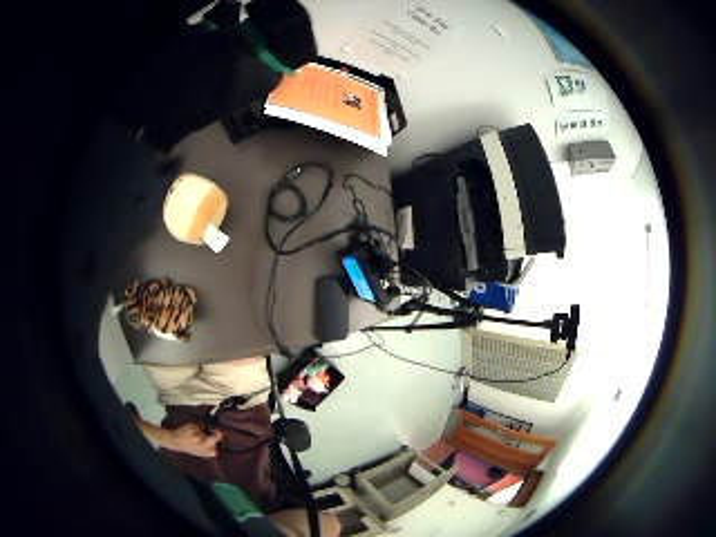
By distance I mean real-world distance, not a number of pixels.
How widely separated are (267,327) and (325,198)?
0.307m

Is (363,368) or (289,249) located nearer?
(289,249)

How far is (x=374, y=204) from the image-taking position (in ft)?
1.513

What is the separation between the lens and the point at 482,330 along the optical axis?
1.950m

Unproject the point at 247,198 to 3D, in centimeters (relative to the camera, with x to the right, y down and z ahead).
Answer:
(-23.9, -12.6, 29.3)

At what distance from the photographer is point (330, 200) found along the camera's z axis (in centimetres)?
39.2

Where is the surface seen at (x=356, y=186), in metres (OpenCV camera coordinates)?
(-0.017, -0.194, 0.434)

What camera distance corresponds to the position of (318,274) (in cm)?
36.7

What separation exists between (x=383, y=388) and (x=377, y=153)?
1849 millimetres

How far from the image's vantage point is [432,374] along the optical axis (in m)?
1.798

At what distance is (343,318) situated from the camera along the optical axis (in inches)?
14.98

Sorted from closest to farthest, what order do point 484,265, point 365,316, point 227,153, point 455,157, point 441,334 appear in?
point 227,153 < point 365,316 < point 484,265 < point 455,157 < point 441,334

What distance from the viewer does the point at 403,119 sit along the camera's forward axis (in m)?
0.357

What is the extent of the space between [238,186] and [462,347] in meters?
3.028

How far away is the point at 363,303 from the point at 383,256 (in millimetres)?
167

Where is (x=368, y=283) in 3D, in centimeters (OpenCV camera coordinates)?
(0.9, 4.8, 33.2)

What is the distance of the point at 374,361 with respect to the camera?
4.471 feet

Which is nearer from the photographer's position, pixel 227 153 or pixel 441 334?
pixel 227 153

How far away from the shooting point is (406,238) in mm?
1018

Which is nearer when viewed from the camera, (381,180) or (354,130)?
(354,130)

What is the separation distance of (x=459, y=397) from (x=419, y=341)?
1852 mm

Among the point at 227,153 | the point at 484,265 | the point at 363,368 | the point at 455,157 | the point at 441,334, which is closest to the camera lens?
the point at 227,153

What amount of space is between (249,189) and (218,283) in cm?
20.0
